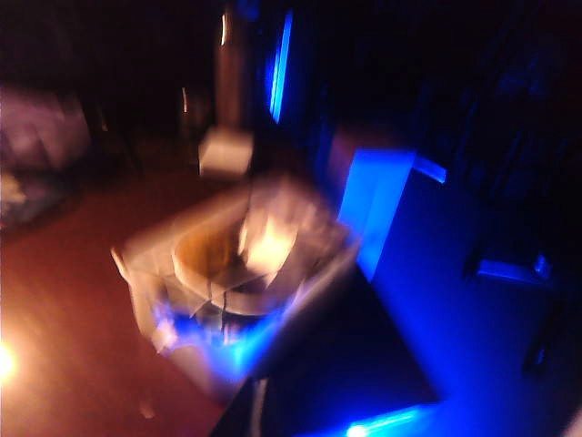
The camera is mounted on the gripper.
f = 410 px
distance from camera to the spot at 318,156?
Approximately 79 cm.
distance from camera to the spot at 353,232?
Approximately 42 cm.
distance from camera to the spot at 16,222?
Approximately 49 cm.
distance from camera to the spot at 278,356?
Approximately 39 cm.
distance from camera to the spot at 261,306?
Approximately 33 cm.
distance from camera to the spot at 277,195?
Approximately 44 cm.
